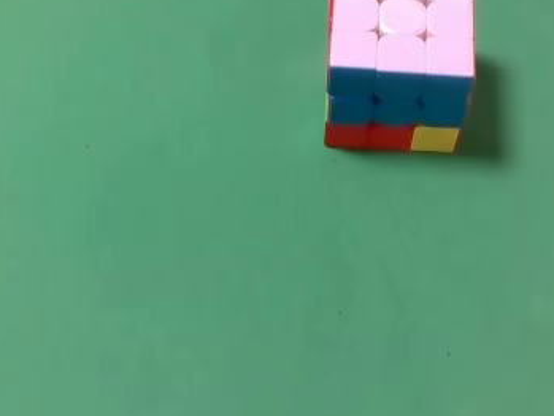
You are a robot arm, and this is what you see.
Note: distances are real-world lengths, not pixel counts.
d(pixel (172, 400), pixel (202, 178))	0.10 m
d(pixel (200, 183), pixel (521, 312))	0.14 m
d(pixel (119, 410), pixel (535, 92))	0.22 m
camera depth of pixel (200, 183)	0.41 m
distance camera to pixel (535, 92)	0.43 m
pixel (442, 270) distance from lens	0.39 m
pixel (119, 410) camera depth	0.36 m
